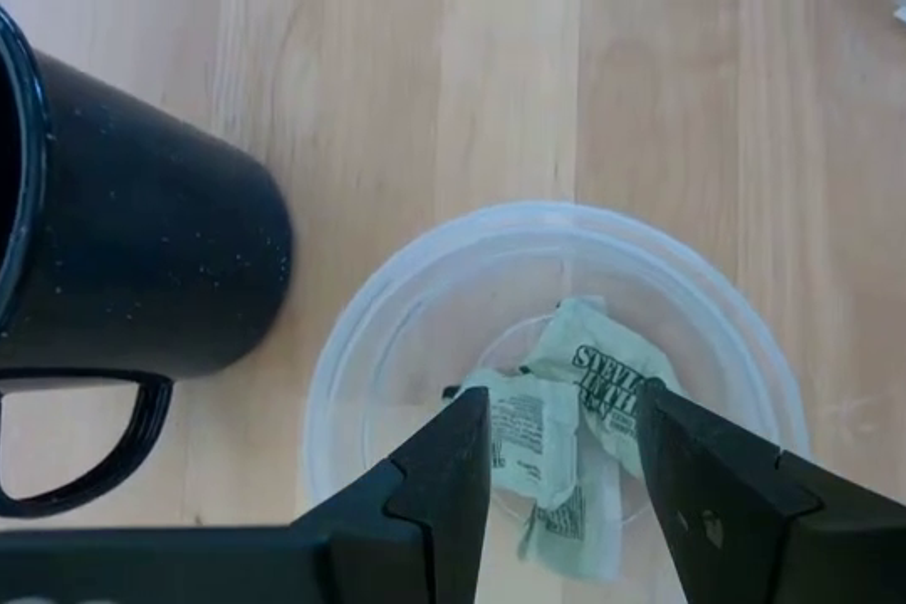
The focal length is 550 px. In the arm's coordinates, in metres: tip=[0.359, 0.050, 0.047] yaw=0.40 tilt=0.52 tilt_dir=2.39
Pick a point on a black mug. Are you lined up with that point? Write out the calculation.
Black mug: pixel (130, 229)
Where the gripper would land: (581, 395)
Offset right in the picture ≈ -0.102 m
Offset up in the picture ≈ 0.041 m
Picture right, in the arm's axes = (cos(yaw), sin(yaw)) = (cos(0.40), sin(0.40)) = (0.921, 0.389)
Picture up, in the arm's axes = (-sin(yaw), cos(yaw)) = (-0.389, 0.921)
Move = offset right × picture right + offset up × picture up = -0.102 × (0.921, 0.389) + 0.041 × (-0.389, 0.921) = (-0.110, -0.002) m
Goal = tip + move = (0.359, 0.050) + (-0.110, -0.002) = (0.249, 0.048) m
Distance to move = √((-0.110)² + (-0.002)²) = 0.110 m
Lined up (within 0.02 m)? 0.110 ≥ 0.02, so no
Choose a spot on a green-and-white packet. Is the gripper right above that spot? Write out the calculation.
Green-and-white packet: pixel (593, 354)
Where the gripper would land: (581, 395)
Offset right in the picture ≈ 0.003 m
Offset up in the picture ≈ 0.012 m
Picture right, in the arm's axes = (cos(yaw), sin(yaw)) = (cos(0.40), sin(0.40)) = (0.921, 0.389)
Picture up, in the arm's axes = (-sin(yaw), cos(yaw)) = (-0.389, 0.921)
Move = offset right × picture right + offset up × picture up = 0.003 × (0.921, 0.389) + 0.012 × (-0.389, 0.921) = (-0.002, 0.012) m
Goal = tip + move = (0.359, 0.050) + (-0.002, 0.012) = (0.357, 0.062) m
Distance to move = √((-0.002)² + 0.012²) = 0.012 m
Lined up (within 0.02 m)? 0.012 < 0.02, so yes
